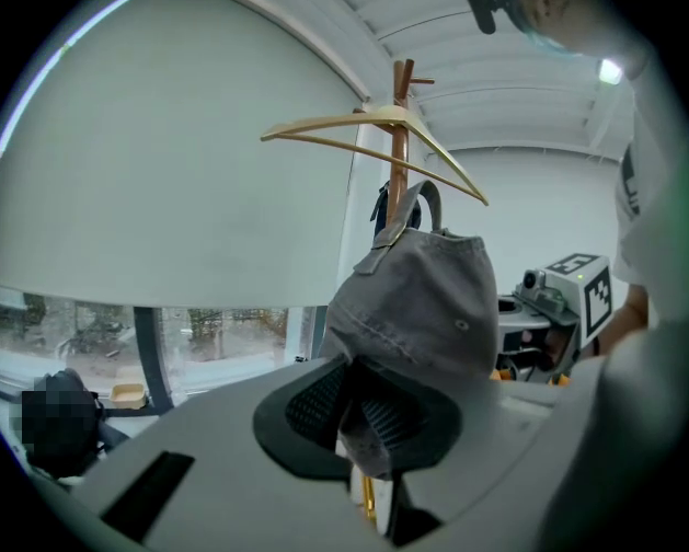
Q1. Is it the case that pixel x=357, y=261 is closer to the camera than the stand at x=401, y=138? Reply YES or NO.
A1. NO

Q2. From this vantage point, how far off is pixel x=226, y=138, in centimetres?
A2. 45 centimetres from the camera.

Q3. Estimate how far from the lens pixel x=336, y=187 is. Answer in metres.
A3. The camera is 0.94 metres from pixel x=336, y=187.

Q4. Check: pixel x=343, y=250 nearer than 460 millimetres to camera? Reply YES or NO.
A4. NO

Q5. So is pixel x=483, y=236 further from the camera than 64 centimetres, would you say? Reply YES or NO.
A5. YES

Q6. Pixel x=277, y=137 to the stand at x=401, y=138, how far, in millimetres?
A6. My estimate is 224 millimetres.

